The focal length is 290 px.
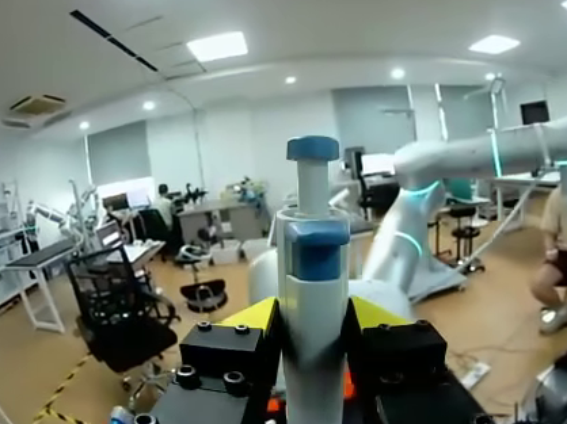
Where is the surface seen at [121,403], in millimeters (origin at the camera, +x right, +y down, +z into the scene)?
(-1073, 1244, 1335)

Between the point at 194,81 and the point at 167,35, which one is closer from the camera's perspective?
the point at 167,35

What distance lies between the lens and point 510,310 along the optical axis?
5.166 ft

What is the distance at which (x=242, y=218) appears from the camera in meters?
3.984

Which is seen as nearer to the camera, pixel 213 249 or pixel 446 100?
pixel 213 249

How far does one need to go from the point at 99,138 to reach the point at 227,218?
364.7 cm

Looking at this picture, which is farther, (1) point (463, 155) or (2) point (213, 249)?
(2) point (213, 249)

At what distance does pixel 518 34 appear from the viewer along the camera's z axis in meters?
2.267

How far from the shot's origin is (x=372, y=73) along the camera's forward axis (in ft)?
13.984

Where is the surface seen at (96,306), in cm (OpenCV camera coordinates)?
(-112.6, 58.2, 140.1)

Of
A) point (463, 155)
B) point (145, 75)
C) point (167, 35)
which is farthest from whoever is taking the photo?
point (145, 75)

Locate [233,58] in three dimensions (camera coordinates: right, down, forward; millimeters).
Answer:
(-667, -1924, 3254)

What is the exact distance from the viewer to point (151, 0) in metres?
1.559

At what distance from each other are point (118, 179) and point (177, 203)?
1960 mm

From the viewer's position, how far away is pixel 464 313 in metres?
1.774

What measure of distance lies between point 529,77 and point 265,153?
566.0 centimetres

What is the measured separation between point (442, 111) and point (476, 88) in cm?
123.5

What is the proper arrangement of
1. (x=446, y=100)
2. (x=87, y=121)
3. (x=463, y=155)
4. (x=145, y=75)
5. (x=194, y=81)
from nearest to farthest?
(x=463, y=155)
(x=145, y=75)
(x=194, y=81)
(x=87, y=121)
(x=446, y=100)

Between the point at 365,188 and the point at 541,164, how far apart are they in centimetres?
437.6

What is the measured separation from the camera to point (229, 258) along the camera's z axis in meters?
3.817

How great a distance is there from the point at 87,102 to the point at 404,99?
5816 millimetres

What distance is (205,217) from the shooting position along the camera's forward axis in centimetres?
394.5

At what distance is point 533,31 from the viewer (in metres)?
2.047
